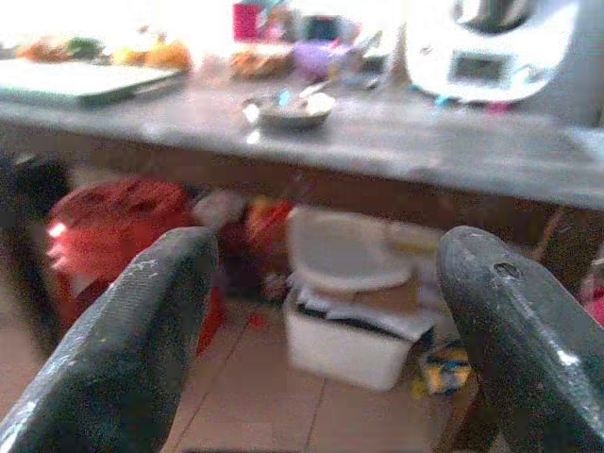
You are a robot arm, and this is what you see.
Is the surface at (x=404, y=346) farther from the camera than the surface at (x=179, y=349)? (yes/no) yes
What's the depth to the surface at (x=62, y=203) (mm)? 857 mm
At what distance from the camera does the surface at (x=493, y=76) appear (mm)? 732 mm
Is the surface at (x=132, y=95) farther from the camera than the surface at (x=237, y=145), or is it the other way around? the surface at (x=132, y=95)
